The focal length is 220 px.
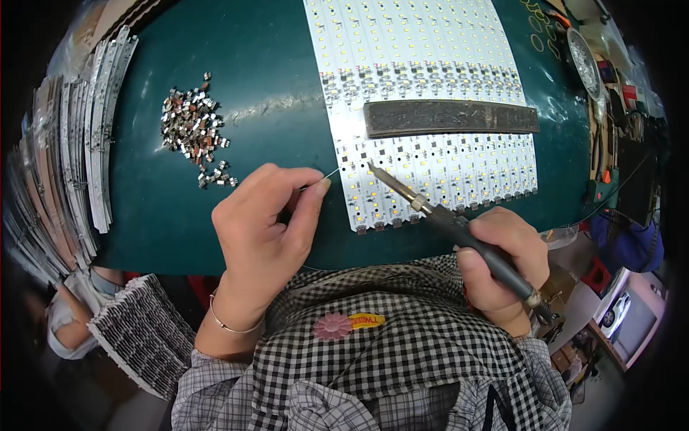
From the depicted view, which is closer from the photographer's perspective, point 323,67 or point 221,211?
point 221,211

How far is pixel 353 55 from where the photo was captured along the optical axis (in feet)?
0.559

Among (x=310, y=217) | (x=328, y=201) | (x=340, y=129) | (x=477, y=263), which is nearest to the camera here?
(x=477, y=263)

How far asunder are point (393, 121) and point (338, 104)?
2.07 inches

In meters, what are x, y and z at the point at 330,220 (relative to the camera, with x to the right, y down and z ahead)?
(-0.011, 0.009, 0.224)

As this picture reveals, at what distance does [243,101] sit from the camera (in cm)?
18.5

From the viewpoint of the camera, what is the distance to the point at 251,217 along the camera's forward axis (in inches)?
5.11

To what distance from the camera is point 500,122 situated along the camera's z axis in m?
0.167

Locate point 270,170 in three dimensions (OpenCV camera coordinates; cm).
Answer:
(-5.0, -2.9, 15.0)

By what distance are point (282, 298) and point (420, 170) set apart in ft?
0.918

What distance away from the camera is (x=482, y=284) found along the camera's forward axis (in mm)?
126

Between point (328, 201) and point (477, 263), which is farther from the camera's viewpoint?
point (328, 201)

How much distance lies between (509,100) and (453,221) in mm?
179

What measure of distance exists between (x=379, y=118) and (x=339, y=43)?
3.51 inches

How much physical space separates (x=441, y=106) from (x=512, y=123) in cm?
9.0

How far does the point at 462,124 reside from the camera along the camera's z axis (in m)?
0.169

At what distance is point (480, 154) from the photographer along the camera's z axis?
190 mm

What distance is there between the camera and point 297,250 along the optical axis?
16.0 centimetres

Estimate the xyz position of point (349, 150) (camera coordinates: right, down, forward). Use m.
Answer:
(0.008, -0.055, 0.193)

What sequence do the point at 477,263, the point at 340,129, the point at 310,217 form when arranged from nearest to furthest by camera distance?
the point at 477,263 < the point at 310,217 < the point at 340,129

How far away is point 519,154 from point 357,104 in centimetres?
19.4

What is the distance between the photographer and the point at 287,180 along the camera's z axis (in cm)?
14.5
